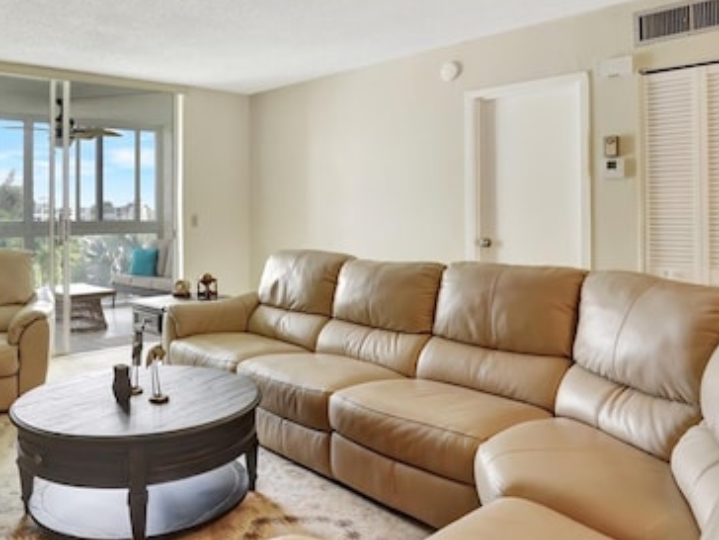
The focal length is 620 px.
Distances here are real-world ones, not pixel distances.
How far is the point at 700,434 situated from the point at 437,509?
927 mm

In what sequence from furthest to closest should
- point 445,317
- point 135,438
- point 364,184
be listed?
point 364,184, point 445,317, point 135,438

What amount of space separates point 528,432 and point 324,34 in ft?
9.94

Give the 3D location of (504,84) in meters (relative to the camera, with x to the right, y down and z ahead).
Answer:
(1.00, -1.31, 4.37)

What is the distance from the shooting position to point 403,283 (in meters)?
3.35

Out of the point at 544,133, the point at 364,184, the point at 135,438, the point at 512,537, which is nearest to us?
the point at 512,537

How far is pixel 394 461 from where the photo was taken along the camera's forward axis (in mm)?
2557

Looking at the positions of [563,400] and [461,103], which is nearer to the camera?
[563,400]

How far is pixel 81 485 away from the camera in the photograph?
2.22m

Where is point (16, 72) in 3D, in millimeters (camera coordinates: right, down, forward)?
(-2791, -1604, 4629)

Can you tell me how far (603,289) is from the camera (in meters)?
2.65

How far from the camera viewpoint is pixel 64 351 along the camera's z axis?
5217mm

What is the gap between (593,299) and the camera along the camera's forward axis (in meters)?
2.67

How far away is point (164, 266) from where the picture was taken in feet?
19.5

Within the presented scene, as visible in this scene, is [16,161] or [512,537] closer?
[512,537]

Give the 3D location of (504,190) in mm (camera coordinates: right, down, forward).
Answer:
(1029, -584, 4576)

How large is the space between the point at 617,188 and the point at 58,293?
4458mm

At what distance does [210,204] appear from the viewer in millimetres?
6161

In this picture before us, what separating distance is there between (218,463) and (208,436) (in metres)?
0.12

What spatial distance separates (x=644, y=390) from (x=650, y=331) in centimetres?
21

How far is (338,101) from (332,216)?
105 centimetres

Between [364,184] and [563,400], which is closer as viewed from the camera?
[563,400]

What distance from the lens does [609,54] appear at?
3900 millimetres
